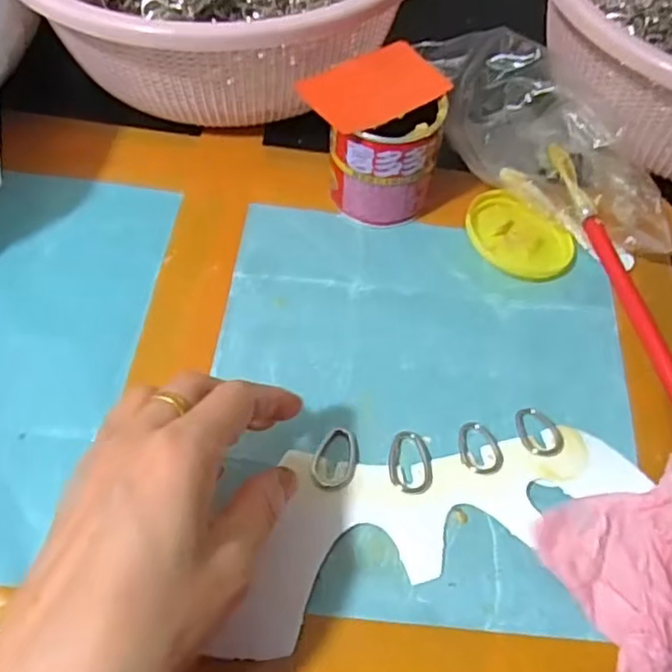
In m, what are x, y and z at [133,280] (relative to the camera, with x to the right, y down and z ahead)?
(-0.117, -0.032, 0.380)

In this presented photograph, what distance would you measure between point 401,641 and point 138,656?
0.430ft

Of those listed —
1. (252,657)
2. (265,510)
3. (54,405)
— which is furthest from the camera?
(54,405)

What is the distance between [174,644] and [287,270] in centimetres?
23.4

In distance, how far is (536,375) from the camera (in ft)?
1.166

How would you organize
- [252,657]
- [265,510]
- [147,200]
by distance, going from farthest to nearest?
[147,200]
[252,657]
[265,510]

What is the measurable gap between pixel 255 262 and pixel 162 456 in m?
0.194

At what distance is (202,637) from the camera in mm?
204

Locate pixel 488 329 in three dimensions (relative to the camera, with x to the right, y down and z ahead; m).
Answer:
(0.086, -0.003, 0.370)

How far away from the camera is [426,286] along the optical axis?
1.258ft

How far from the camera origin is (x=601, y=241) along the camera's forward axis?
38.9 centimetres

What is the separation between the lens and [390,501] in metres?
0.312

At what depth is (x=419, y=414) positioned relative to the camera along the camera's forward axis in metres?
0.340

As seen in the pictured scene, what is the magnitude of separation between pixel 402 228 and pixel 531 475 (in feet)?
0.563

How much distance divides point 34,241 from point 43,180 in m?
0.046

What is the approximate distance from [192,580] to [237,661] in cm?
9.2

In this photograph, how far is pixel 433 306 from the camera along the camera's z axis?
37.6cm

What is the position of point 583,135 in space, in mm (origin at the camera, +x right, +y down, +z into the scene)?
(152, -123, 403)

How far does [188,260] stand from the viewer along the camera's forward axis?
388 millimetres

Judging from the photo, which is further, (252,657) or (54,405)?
(54,405)

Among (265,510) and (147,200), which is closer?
(265,510)

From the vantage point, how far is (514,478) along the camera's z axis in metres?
0.321

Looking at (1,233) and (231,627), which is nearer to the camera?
(231,627)
